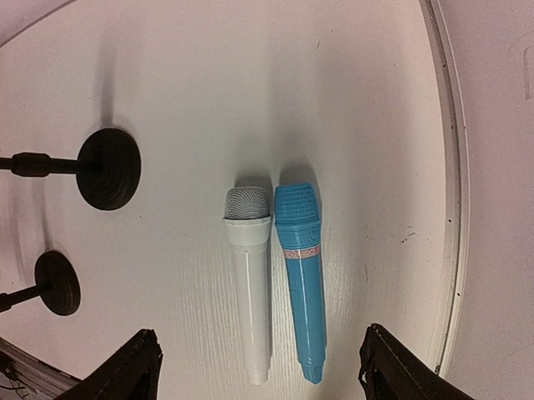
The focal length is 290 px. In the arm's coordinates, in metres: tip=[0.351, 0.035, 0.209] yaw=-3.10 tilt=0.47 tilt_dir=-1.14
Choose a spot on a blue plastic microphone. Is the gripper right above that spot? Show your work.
Blue plastic microphone: at (295, 202)
Going straight down, the gripper lands at: (295, 249)
Gap right in the image ≈ 0.001 m
Gap up in the image ≈ 0.045 m
Image right, in the arm's axes = (cos(yaw), sin(yaw)) = (cos(-3.10), sin(-3.10)) = (-0.999, -0.042)
Image up, in the arm's axes = (-sin(yaw), cos(yaw)) = (0.042, -0.999)
Move = gap right · image right + gap up · image up = 0.001 · (-0.999, -0.042) + 0.045 · (0.042, -0.999) = (0.001, -0.045) m
Goal = tip + move = (0.351, 0.035) + (0.001, -0.045) = (0.352, -0.010) m
Length of the move = √(0.001² + (-0.045)²) = 0.045 m
Lined up (within 0.02 m)? 0.045 ≥ 0.02, so no
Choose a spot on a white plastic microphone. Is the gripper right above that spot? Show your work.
White plastic microphone: at (247, 214)
Going straight down, the gripper lands at: (295, 249)
Gap right in the image ≈ -0.045 m
Gap up in the image ≈ 0.034 m
Image right, in the arm's axes = (cos(yaw), sin(yaw)) = (cos(-3.10), sin(-3.10)) = (-0.999, -0.042)
Image up, in the arm's axes = (-sin(yaw), cos(yaw)) = (0.042, -0.999)
Move = gap right · image right + gap up · image up = -0.045 · (-0.999, -0.042) + 0.034 · (0.042, -0.999) = (0.046, -0.032) m
Goal = tip + move = (0.351, 0.035) + (0.046, -0.032) = (0.397, 0.003) m
Length of the move = √(0.046² + (-0.032)²) = 0.056 m
Lined up (within 0.02 m)? 0.056 ≥ 0.02, so no
